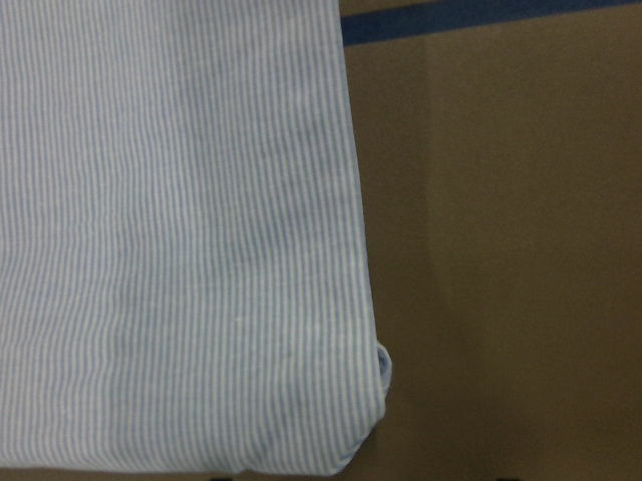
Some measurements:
i need the depth for pixel (x=496, y=133)
Report lengths in millimetres. No need to be exact. Return JSON. Answer: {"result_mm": 149}
Tell me the distance from the viewpoint to pixel (x=511, y=334). Report lengths in millimetres. No need to be exact. Return JSON. Answer: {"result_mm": 153}
Using depth, how far is pixel (x=237, y=405) from pixel (x=496, y=133)? Report lengths in millimetres. No need to be exact. Return JSON. Answer: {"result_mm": 117}
